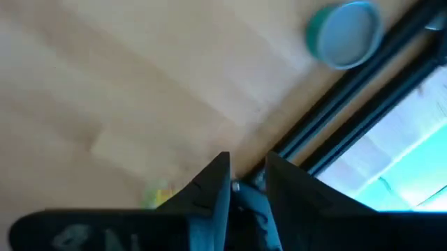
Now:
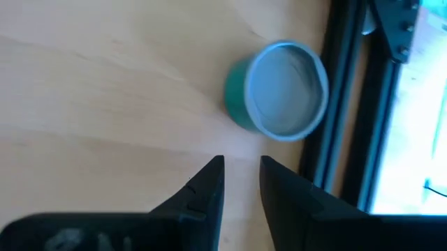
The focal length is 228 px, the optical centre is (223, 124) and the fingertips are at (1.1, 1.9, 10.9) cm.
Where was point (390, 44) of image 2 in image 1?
[440, 48]
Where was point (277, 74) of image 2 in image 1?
[349, 24]
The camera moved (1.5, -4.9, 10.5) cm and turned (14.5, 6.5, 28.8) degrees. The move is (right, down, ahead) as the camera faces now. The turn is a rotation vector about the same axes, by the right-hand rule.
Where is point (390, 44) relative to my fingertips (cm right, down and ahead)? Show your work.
Match in image 1: (440, 48)
Lens distortion: small
Corrected for the turn = (440, 48) rotated by (-14.5, -6.5, -28.8) degrees = (341, 37)
Shift in x = 341 - 390 = -49 px
Pixels from centre = 341 - 223 = 118 px
Depth = (focal length * move right - pixels from centre * move ahead) / shift = (228 * 1.5 - 118 * 10.5) / (-49) = (342 - 1239) / (-49) = -897 / (-49) = 18.3 cm
Right of the camera ~ 13.6 cm
Down from the camera ~ -6.5 cm
From the fingertips = (right, down, depth) - fingertips = (13.6, -6.5, 18.3) - (1.1, 1.9, 10.9) = (12.5, -8.4, 7.4) cm
Between the fingers? no
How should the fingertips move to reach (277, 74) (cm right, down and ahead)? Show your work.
Match in image 1: (349, 24)
Lens distortion: small, but the shift is too small to rely on once the turn is undone
Estimated depth ~ 14.5 cm
Right of the camera = (x - centre x) * depth / focal length = (277 - 223) * 14.5 / 228 = 3.4 cm
Down from the camera = (y - centre y) * depth / focal length = (74 - 124) * 14.5 / 228 = -3.2 cm
From the fingertips = (right, down, depth) - fingertips = (3.4, -3.2, 14.5) - (1.1, 1.9, 10.9) = (2.3, -5.1, 3.6) cm
Between the fingers? no
